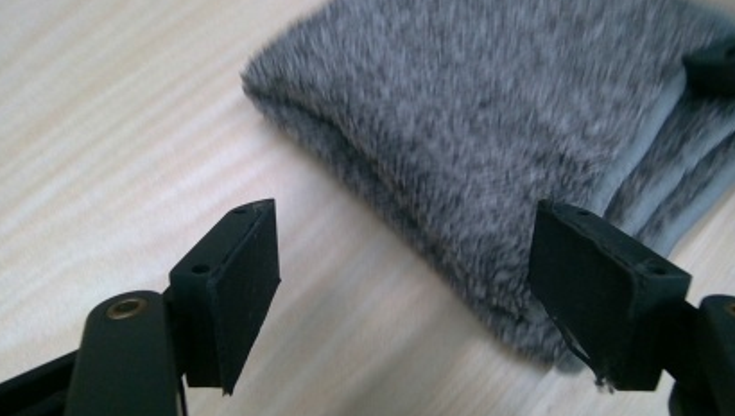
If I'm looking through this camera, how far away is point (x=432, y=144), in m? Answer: 0.126 m.
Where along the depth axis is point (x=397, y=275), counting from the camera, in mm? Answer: 128 mm.
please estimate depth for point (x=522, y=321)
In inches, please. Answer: 4.3 in.
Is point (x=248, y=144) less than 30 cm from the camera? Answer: Yes.
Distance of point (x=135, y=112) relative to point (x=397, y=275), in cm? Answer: 11.6 cm.
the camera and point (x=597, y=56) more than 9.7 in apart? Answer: No.
